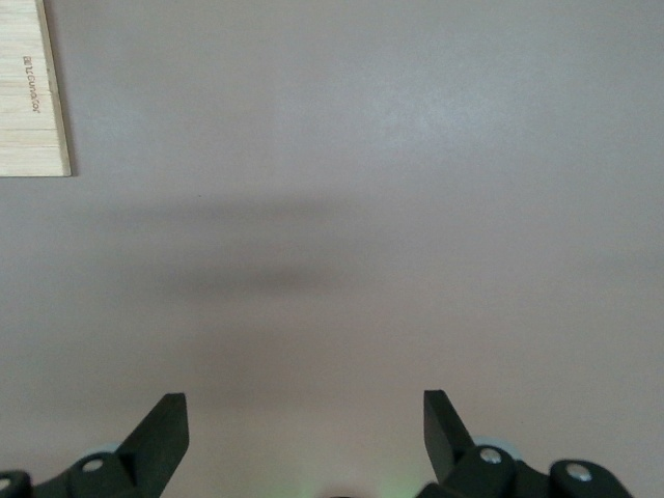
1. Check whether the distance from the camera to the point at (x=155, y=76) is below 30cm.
no
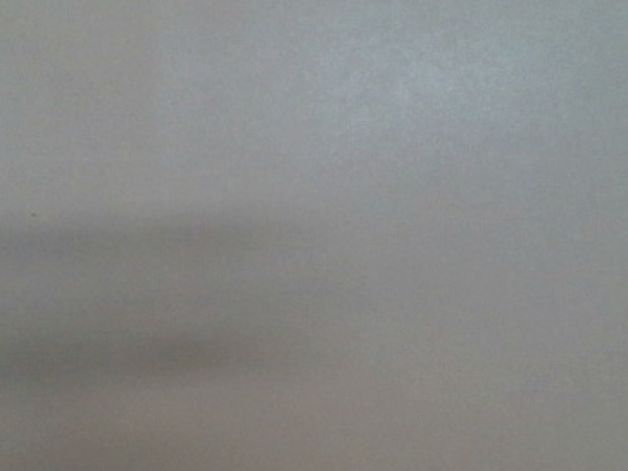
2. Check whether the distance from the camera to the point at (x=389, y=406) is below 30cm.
no
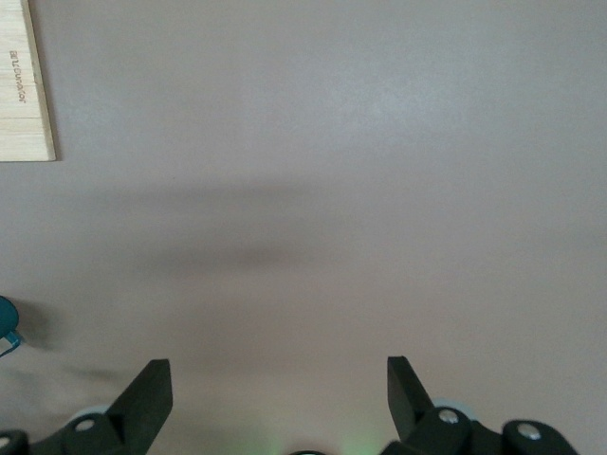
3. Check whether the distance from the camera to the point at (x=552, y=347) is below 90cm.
yes
